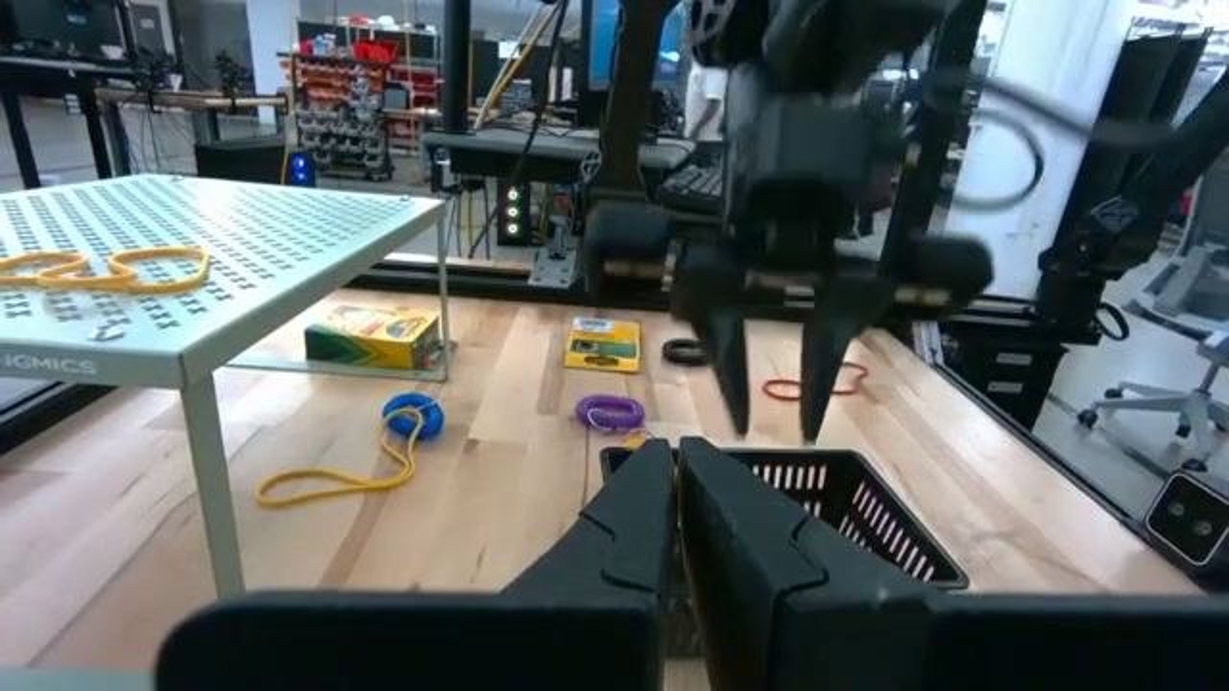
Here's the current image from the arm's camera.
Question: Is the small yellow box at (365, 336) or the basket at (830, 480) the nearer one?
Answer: basket

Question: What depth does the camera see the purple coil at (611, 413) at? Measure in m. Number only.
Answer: 0.504

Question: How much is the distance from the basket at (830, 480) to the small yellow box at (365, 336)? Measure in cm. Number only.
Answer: 40.2

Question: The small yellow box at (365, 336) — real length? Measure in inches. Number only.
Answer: 4.5

